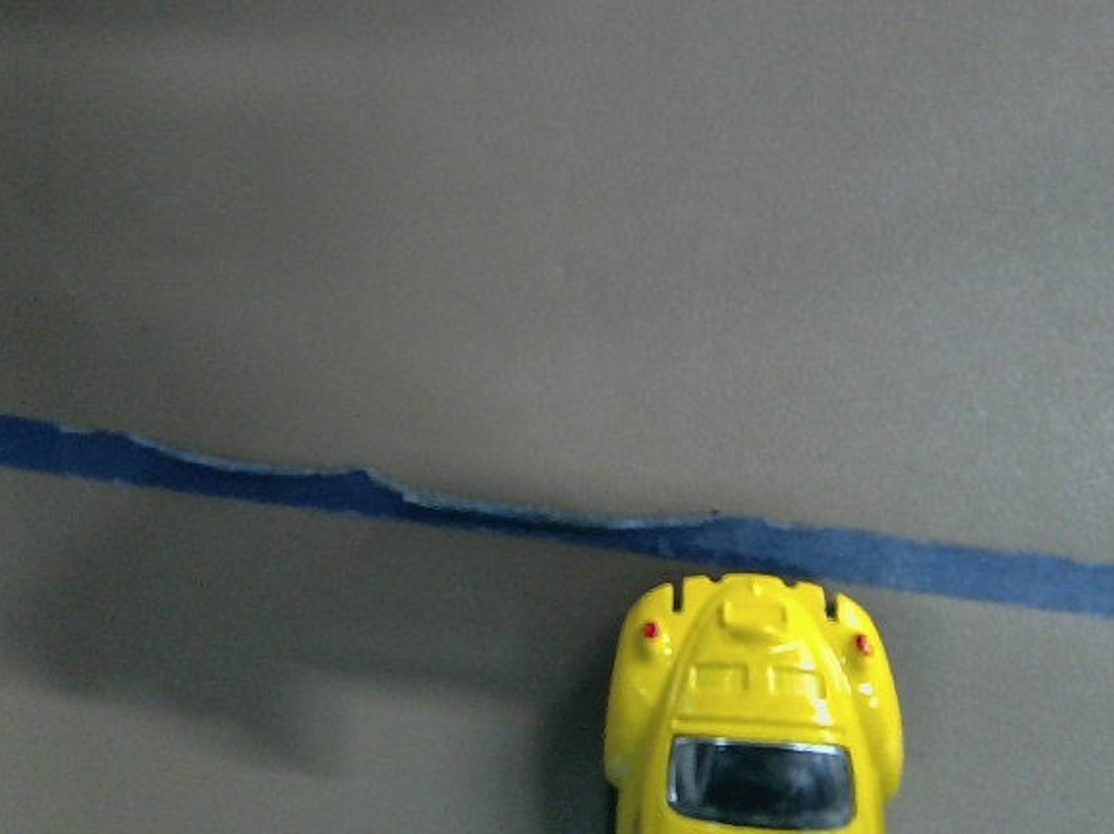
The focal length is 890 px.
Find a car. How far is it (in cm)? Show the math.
Location: (755, 719)
Endpoints: (609, 703), (898, 703)
Span in pixels = 898 - 609 = 289 px
Physical span: about 4.5 cm
Depth = focal length * physical span / span in pixels = 890 * 4.5 / 289 = 13.9 cm
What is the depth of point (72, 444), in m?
0.168
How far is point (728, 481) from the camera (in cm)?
15.5
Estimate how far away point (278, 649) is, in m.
0.170
